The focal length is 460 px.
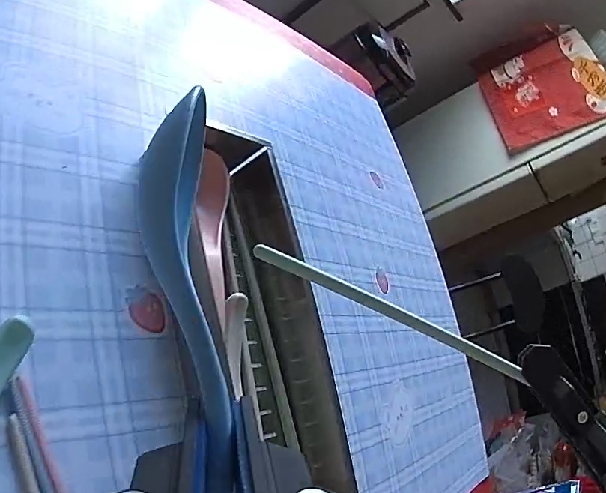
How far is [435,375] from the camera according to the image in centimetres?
51.5

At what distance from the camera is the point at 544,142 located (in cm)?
162.2

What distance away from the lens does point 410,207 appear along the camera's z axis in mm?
655

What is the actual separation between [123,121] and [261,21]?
0.336 metres

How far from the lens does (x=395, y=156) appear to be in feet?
2.290

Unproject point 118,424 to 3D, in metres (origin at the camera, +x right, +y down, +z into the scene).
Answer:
(-0.092, 0.090, 0.207)

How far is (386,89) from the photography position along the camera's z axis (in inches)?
53.52

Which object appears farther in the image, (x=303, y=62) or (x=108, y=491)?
(x=303, y=62)

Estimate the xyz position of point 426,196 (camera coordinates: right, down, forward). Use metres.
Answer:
(0.529, -0.217, 1.915)

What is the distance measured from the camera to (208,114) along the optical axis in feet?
1.225

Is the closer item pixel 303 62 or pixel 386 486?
pixel 386 486

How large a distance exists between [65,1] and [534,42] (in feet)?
6.348

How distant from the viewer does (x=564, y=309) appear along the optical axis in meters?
3.149

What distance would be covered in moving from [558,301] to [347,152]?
3.309m

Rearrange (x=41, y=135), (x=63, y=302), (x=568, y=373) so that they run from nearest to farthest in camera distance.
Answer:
(x=568, y=373)
(x=63, y=302)
(x=41, y=135)

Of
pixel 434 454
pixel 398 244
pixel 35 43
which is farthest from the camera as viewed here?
pixel 398 244

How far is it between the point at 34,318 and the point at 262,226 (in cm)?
17.9

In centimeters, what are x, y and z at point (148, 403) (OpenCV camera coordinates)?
(-8.1, 8.4, 22.7)

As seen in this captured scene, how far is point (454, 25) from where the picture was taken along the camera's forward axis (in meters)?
1.667

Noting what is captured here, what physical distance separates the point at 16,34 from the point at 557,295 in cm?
370.7

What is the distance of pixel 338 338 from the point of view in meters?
0.388

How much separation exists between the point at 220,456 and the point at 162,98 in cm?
30.2

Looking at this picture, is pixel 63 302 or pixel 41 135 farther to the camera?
pixel 41 135
